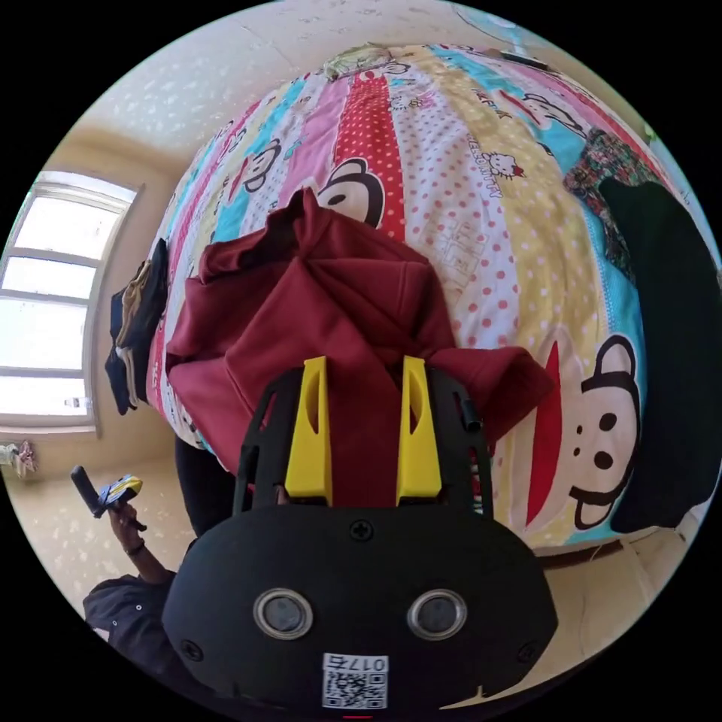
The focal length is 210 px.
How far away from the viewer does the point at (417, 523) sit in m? 0.045m
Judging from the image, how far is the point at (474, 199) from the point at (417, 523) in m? 0.276m
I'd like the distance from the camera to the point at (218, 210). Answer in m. 0.379m
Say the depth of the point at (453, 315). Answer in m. 0.176m
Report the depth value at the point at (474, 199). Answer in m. 0.165m
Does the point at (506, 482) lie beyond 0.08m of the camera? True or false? true
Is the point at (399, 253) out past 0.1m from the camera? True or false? true
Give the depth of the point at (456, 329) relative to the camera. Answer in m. 0.174m
